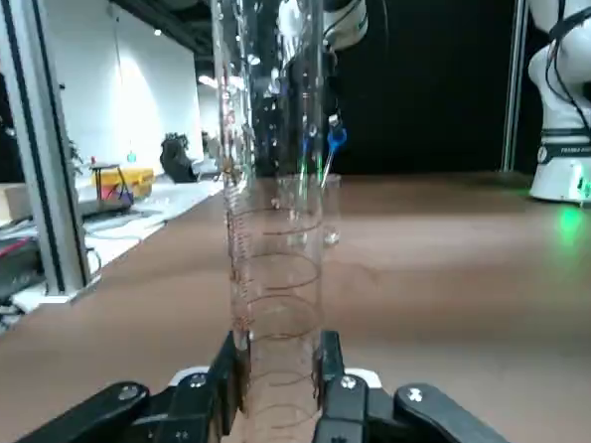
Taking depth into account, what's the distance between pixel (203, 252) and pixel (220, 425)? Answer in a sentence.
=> The estimated distance from pixel (220, 425) to pixel (203, 252) is 23.6 inches.
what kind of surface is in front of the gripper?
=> a plain brown tabletop
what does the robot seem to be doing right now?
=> holding a clear measuring cylinder
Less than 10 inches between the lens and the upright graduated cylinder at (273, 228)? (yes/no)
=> Yes.
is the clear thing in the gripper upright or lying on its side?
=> upright
